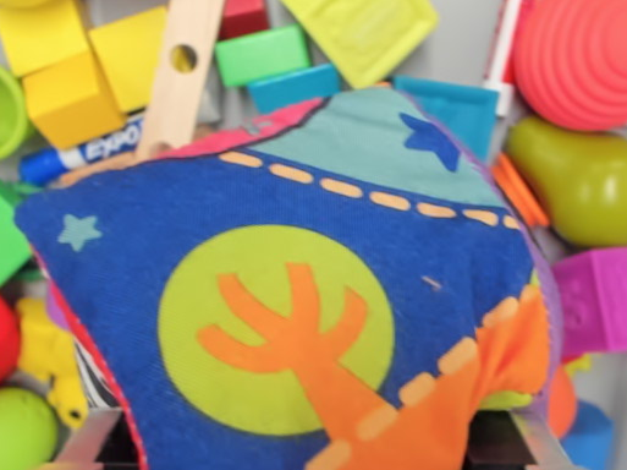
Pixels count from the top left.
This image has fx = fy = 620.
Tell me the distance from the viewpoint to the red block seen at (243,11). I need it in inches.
It's about 12.7 in away.
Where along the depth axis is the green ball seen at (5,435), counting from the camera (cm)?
Looks like 37.6 cm.
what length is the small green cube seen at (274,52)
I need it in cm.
Roughly 4.6 cm at its longest.
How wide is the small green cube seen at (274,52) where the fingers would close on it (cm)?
My estimate is 2.1 cm.
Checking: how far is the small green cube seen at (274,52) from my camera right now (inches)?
Roughly 12.6 in.
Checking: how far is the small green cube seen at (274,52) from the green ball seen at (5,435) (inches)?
Roughly 10.9 in.
